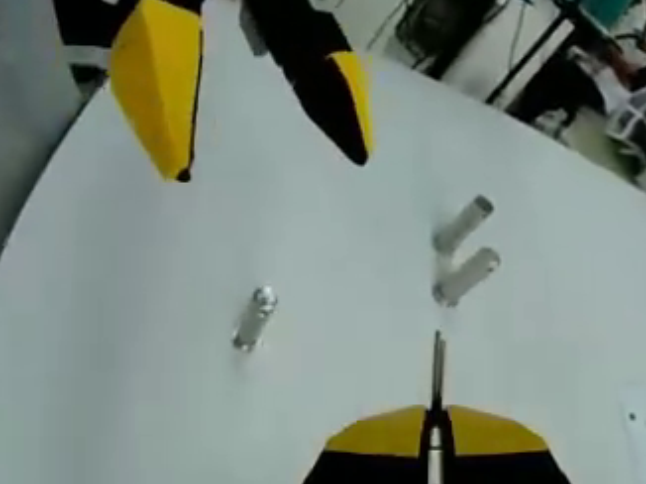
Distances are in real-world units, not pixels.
line length the spot at column 52, row 248 to the spot at column 617, row 102: 260 cm
closer: the spot at column 379, row 320 or the spot at column 617, row 102: the spot at column 379, row 320
closest between the spot at column 643, row 135 and the spot at column 123, row 405: the spot at column 123, row 405
distance from camera to the spot at column 52, row 248: 24 cm
